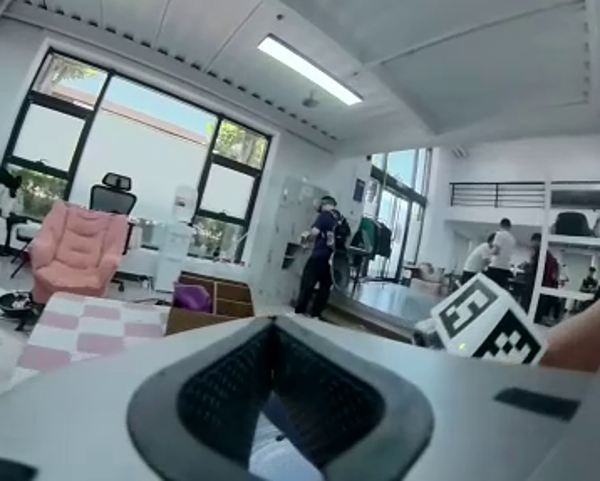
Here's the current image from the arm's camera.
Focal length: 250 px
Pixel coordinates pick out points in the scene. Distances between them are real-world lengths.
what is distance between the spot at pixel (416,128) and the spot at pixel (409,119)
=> 0.17 m
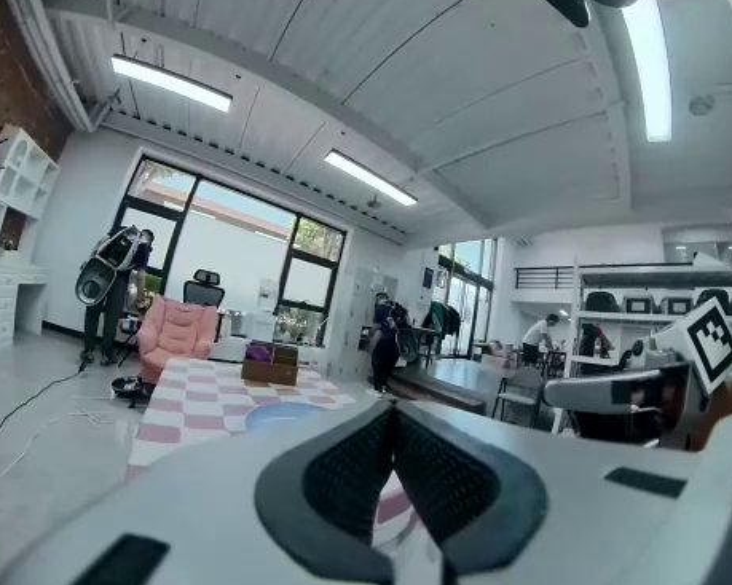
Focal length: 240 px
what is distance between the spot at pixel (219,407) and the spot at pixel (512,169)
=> 3.10 m
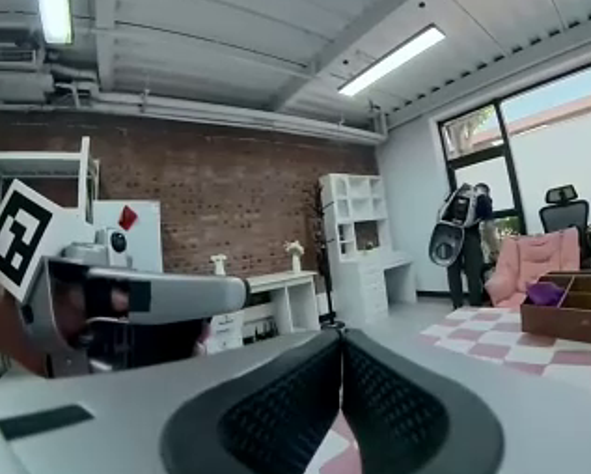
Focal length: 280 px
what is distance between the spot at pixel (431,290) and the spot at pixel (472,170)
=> 1.84 m
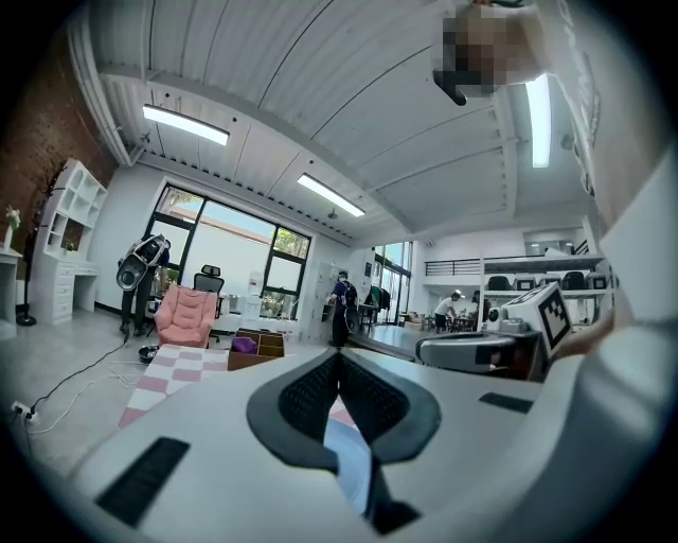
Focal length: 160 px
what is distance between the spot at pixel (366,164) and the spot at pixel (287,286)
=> 3.13 m
